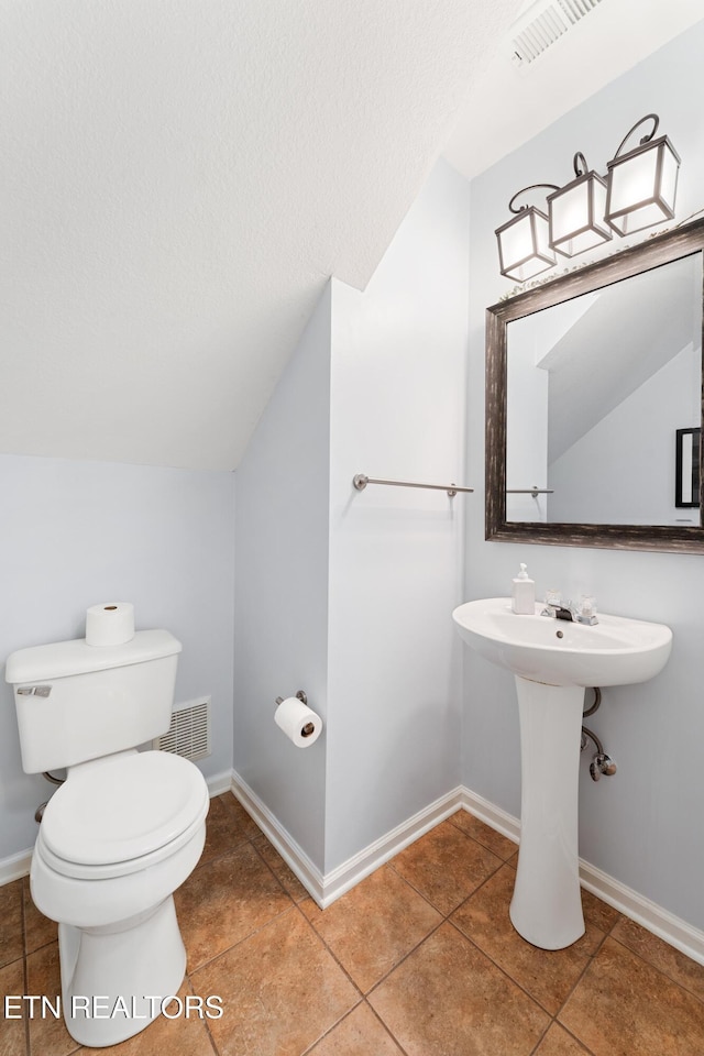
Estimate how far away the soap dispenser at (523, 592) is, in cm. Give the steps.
Edges: (523, 563), (522, 615)
Real size ≈ 16.2 cm
Apparent size = √((523 − 522)² + (615 − 563)²) = 52 px
Focal length ≈ 440 px
Distance from the camera = focal length × real size ÷ apparent size = 440 × 16.2 ÷ 52 = 137.1 cm
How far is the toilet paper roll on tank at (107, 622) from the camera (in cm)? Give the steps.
Edges: (85, 625), (135, 625)
Real size ≈ 16.1 cm
Apparent size = 135 − 85 = 50 px
Distance from the camera = focal length × real size ÷ apparent size = 440 × 16.1 ÷ 50 = 141.7 cm
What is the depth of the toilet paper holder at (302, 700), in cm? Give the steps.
Edges: (301, 690), (301, 737)
Real size ≈ 13.5 cm
Apparent size = 737 − 690 = 47 px
Distance from the camera = focal length × real size ÷ apparent size = 440 × 13.5 ÷ 47 = 126.4 cm
